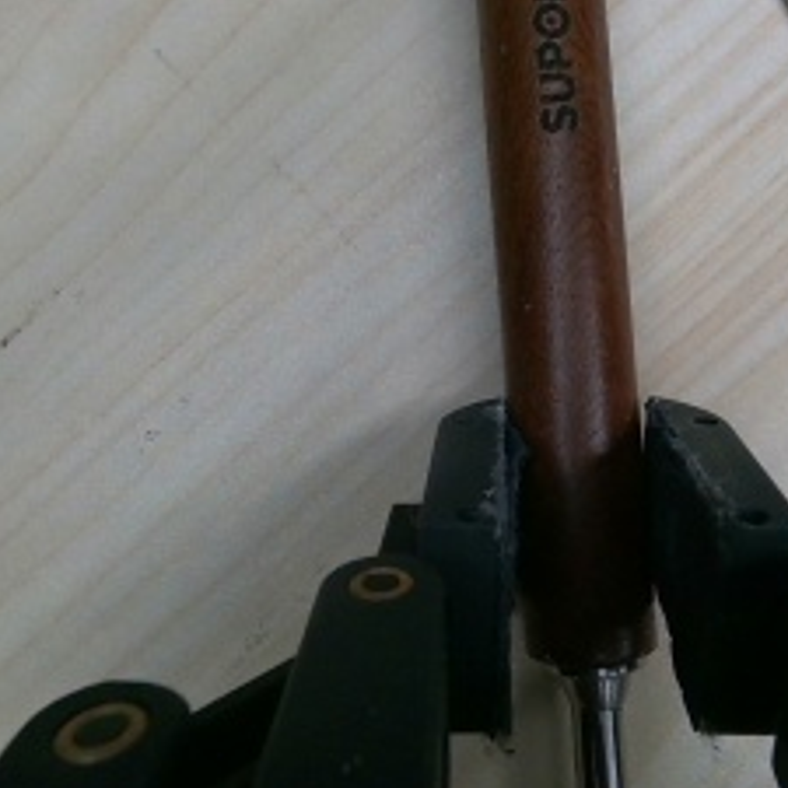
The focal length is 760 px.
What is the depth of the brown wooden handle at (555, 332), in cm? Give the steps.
Real size ≈ 1.4 cm
Edges: (505, 336), (628, 327)
Size in pixels = √((628 − 505)² + (336 − 327)²) = 123 px
Distance = focal length × real size / size in pixels = 760 × 1.4 / 123 = 8.7 cm
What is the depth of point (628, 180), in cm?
11.6
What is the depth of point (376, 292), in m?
0.12
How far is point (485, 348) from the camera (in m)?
0.12
